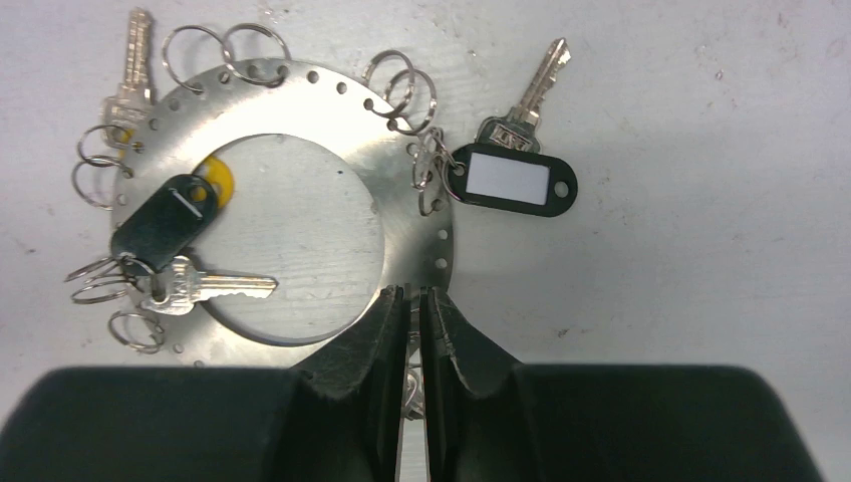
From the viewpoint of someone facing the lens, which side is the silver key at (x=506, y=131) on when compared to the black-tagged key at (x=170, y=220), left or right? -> left
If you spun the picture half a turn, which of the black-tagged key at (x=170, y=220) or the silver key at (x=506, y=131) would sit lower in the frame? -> the silver key
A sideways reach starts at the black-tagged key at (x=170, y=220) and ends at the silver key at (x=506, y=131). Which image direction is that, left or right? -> right
